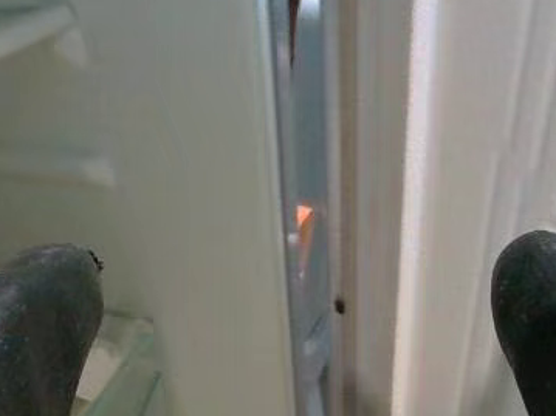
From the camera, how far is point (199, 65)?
27.6 cm
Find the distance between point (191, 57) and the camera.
27.6 cm
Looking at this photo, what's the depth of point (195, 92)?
28.4 cm
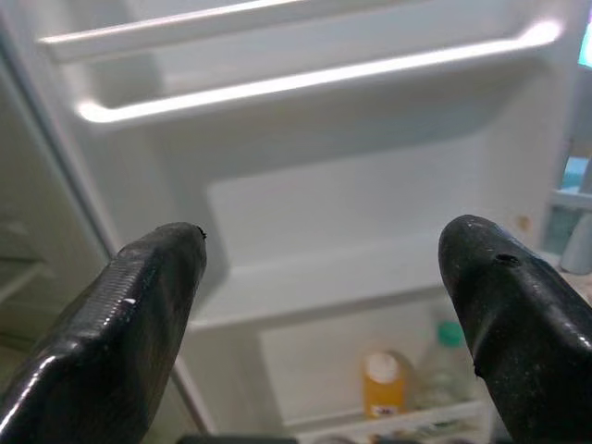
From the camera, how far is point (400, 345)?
49.9 cm
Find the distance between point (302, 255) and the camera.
41.7 cm
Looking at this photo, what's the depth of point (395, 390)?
49.8 cm
